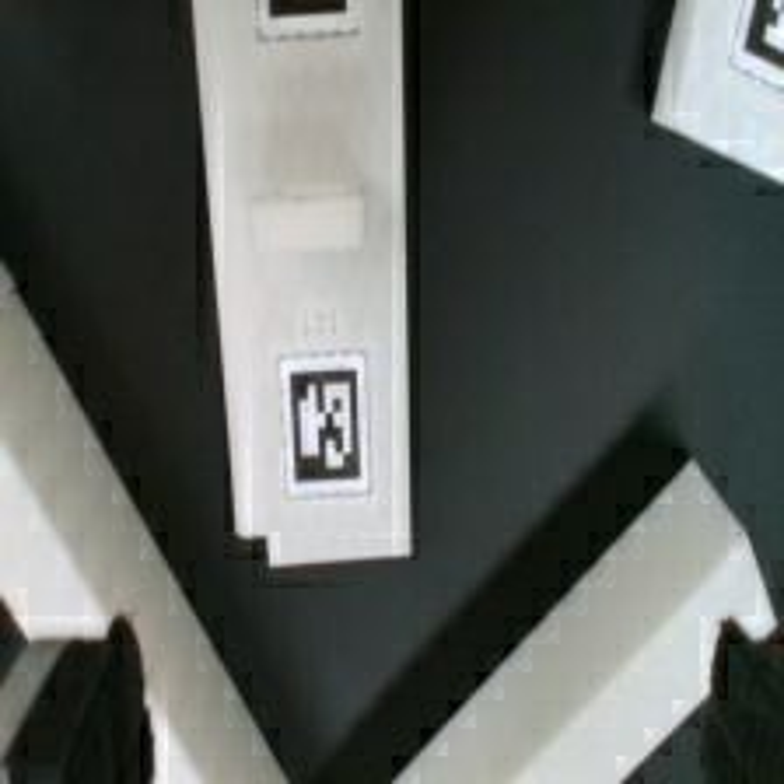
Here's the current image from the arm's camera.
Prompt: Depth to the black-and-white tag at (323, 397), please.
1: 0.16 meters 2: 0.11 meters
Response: 1: 0.16 meters

